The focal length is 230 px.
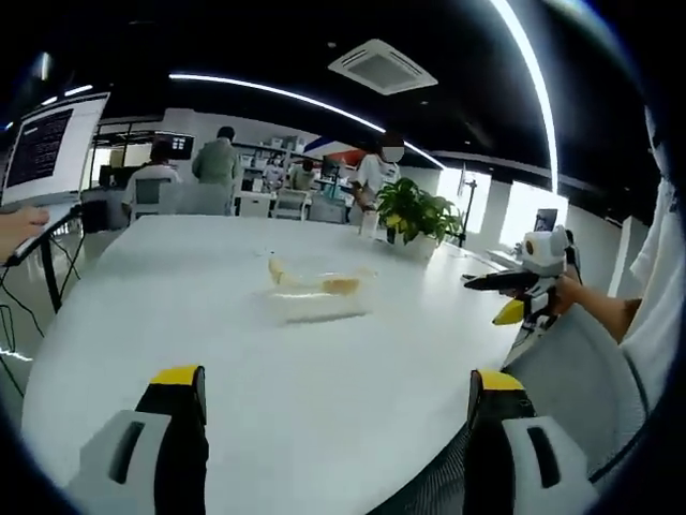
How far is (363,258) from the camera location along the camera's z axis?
0.789 m

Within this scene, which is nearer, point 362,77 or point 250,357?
point 250,357

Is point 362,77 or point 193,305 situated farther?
point 362,77

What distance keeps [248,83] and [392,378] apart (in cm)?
501.1

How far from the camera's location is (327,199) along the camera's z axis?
3228 mm

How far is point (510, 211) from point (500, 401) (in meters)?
5.773

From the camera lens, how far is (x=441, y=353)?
0.326 metres

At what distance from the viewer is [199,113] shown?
3763mm

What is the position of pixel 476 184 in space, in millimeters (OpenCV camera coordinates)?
(1478, -884, 1991)

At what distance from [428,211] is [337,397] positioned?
2.591ft

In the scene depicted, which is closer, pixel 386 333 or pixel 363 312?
pixel 386 333

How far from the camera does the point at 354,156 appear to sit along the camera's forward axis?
18.562 ft

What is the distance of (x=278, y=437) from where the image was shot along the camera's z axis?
154mm

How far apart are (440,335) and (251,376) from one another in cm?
32.9

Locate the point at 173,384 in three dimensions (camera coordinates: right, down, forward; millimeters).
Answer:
(-71, 50, 67)

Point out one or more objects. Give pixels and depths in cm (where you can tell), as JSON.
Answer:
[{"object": "white table", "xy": [214, 354], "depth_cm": 22.8}, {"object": "clear plastic food container", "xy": [317, 293]}, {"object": "potted plant", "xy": [414, 220], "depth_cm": 84.6}]

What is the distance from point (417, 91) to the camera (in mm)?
2710

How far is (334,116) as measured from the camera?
4.594m
